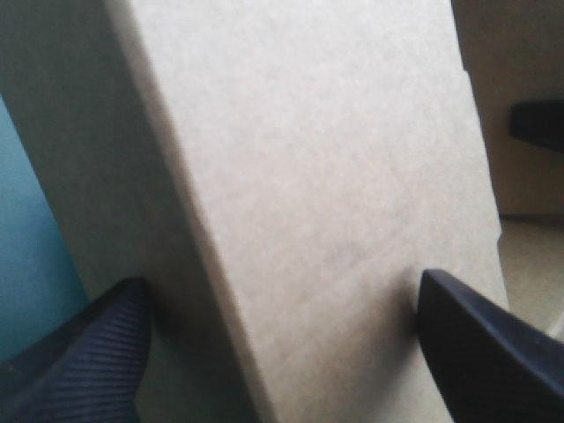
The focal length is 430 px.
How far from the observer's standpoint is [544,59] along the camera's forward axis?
255mm

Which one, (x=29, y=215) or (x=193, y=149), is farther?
(x=29, y=215)

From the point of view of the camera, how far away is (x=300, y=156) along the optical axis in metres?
0.104

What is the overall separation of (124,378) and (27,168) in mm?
238

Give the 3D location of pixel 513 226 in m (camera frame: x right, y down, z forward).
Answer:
(0.161, 0.025, 0.302)

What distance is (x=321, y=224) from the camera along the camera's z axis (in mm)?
107

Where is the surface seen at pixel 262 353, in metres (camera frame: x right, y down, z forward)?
(-0.003, 0.034, 0.091)

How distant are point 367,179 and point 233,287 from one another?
0.054 metres

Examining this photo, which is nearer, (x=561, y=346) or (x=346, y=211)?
(x=561, y=346)

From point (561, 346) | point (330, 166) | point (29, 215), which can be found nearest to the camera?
point (561, 346)

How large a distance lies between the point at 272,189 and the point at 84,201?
0.227 ft

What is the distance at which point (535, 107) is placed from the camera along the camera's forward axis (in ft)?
0.845

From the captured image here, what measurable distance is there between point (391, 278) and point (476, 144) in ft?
0.285

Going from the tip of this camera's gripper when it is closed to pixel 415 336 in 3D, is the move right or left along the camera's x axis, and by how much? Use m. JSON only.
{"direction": "right", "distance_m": 0.039}

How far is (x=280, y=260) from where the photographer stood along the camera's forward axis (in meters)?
0.097

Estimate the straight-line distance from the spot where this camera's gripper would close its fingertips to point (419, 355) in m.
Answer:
0.047

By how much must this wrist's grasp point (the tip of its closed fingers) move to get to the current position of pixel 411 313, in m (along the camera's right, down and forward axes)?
(0.038, 0.005, 0.011)

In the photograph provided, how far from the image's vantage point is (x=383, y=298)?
122 millimetres

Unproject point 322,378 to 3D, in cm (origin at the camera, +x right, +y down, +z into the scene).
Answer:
(1.0, 4.4, 10.2)

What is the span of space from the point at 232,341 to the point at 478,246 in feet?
0.398

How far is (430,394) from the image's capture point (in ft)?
0.443

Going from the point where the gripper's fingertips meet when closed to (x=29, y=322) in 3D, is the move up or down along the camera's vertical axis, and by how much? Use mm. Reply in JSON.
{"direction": "down", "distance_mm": 50}

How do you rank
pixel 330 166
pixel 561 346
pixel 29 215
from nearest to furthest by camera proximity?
pixel 561 346
pixel 330 166
pixel 29 215

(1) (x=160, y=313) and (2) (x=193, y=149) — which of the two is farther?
(1) (x=160, y=313)

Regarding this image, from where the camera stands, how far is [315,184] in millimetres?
107

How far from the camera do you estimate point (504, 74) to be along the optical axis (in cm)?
27.3

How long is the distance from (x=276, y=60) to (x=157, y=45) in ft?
0.099
